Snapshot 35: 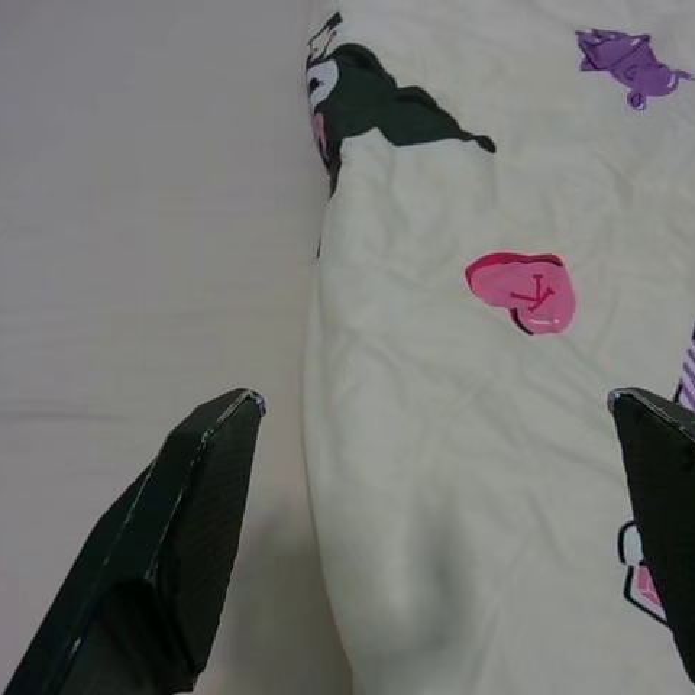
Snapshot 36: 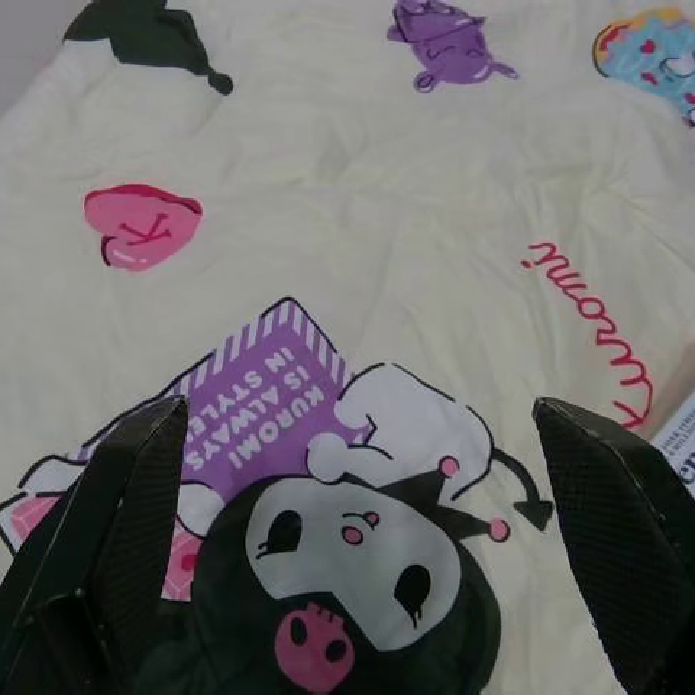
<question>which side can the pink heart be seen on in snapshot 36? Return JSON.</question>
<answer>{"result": "left"}</answer>
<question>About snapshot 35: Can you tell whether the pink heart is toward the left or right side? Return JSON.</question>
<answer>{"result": "right"}</answer>
